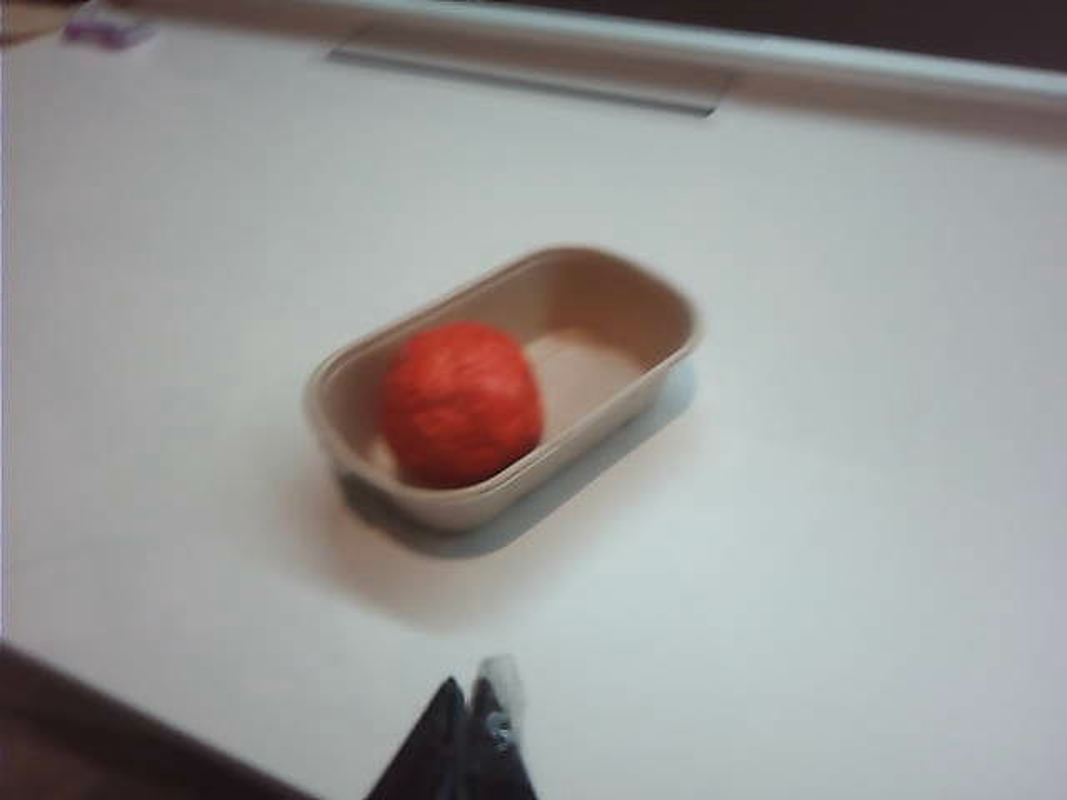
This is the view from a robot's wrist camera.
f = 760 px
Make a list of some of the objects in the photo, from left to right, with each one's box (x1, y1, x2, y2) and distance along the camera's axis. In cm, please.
1. beige rectangular bowl: [305, 248, 699, 530]; 41.7 cm
2. red ball: [380, 322, 544, 488]; 30.9 cm

